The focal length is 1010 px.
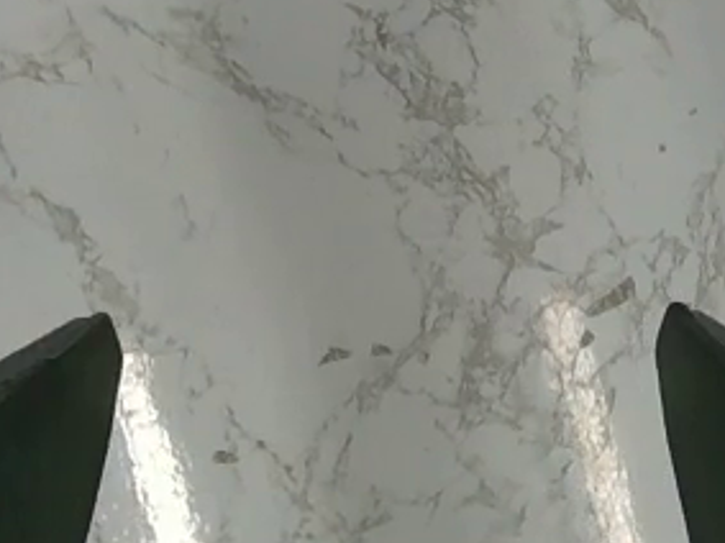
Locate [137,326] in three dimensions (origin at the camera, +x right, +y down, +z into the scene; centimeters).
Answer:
(-9.4, 2.2, 42.5)

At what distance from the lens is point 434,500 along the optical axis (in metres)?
0.441

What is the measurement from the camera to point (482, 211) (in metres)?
0.439

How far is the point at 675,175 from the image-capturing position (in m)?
0.448

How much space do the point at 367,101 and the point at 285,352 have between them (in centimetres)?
11.3

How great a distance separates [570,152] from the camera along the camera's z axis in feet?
1.453

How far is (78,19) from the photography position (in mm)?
418

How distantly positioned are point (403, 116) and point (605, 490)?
18.8 centimetres

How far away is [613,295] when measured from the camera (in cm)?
44.7

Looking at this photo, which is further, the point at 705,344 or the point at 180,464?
the point at 180,464

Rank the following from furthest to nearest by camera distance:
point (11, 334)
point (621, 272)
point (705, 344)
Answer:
point (621, 272)
point (11, 334)
point (705, 344)

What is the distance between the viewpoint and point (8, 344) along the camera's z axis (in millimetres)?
420

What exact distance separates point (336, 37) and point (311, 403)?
158 mm

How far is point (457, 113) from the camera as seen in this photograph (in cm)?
43.7

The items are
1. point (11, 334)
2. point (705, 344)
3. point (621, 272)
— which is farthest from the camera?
point (621, 272)

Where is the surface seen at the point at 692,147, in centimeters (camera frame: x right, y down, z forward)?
(15.0, -5.7, 44.9)

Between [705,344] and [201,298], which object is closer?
[705,344]

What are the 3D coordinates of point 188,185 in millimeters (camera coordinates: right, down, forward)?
(-73, -37, 425)

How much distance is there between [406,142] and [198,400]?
14.1 centimetres

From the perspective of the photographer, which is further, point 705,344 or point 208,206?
point 208,206

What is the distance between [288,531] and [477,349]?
11.2cm

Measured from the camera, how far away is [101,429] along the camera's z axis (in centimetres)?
14.3
